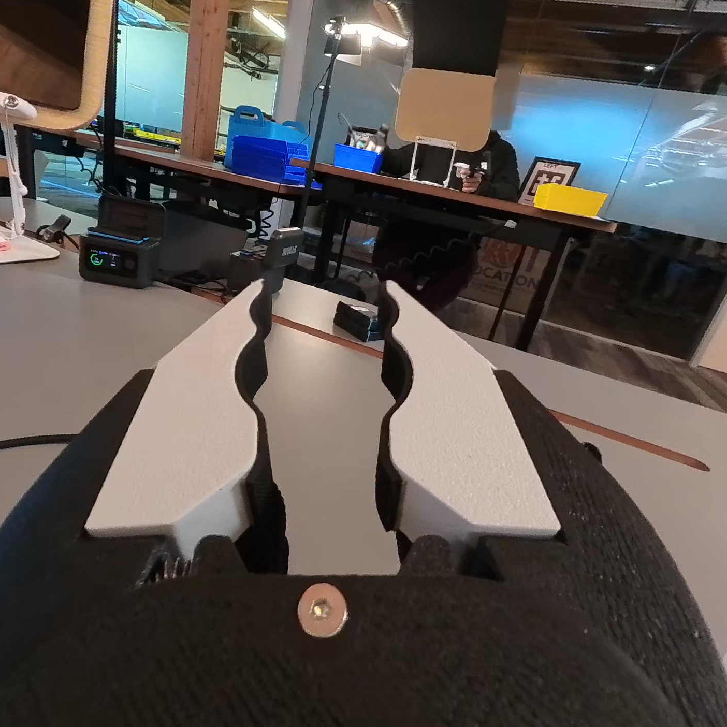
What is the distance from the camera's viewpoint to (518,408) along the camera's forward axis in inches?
3.47

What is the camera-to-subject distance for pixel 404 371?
9.8 cm

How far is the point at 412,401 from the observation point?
88mm

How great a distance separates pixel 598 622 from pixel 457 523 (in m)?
0.019

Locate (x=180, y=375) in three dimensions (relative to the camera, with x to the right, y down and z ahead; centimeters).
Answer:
(-4.1, 0.2, 9.0)

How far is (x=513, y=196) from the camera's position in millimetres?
2146

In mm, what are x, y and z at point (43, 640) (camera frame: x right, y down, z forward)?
(-39, 33, 51)

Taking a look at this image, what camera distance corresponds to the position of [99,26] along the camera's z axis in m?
0.395

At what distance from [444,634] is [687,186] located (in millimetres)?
4110

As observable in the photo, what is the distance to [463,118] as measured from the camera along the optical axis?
55.76 inches

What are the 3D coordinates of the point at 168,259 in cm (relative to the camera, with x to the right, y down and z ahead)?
(-26.7, -14.5, 53.4)

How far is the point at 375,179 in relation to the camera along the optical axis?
5.041ft

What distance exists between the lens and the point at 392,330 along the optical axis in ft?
0.351

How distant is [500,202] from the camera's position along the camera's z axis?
1.475 meters

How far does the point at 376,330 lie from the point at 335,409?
0.546 feet
